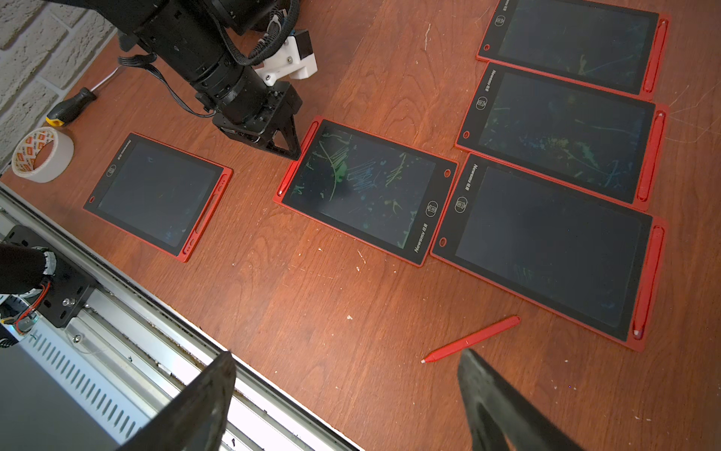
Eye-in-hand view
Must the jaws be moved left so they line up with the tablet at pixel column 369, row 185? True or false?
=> false
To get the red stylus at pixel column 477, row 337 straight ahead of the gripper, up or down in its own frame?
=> You'd move down.
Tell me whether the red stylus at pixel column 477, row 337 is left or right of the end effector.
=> The answer is right.
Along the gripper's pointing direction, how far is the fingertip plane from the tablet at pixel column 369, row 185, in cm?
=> Roughly 26.5 cm.
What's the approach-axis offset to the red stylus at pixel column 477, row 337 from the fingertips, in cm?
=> Still 13.6 cm.
